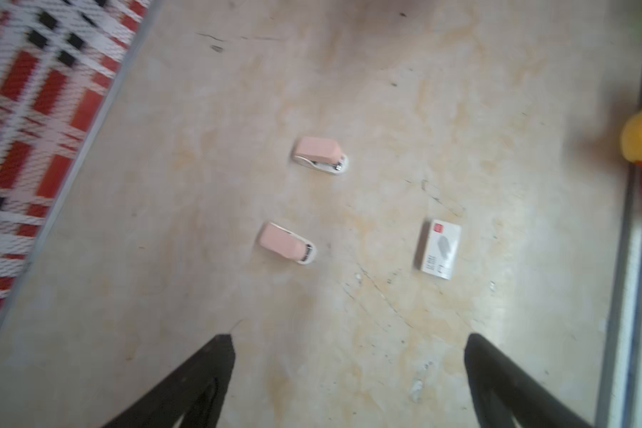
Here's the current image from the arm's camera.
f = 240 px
Is the pink stapler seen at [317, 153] to the right of the small white box seen at [446, 232] or to the left of it, in the image?
left
Does pushing the gripper 7 cm ahead make its fingertips undershoot the small white box seen at [446, 232]?
yes
